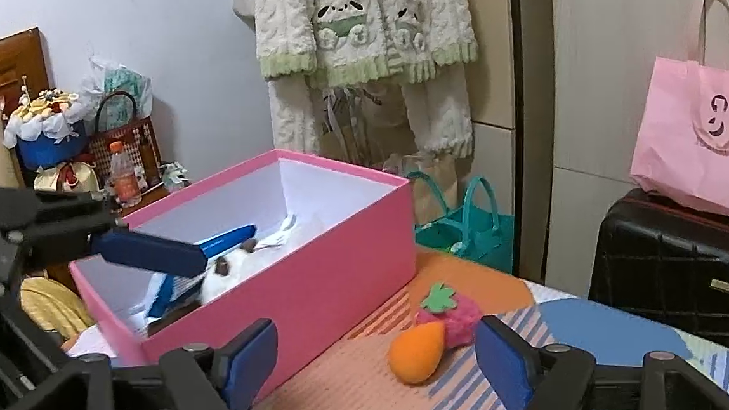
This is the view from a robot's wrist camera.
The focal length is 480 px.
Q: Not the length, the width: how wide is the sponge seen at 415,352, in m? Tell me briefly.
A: My estimate is 0.042 m.
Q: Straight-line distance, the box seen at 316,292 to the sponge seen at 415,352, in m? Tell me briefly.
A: Approximately 0.093 m.
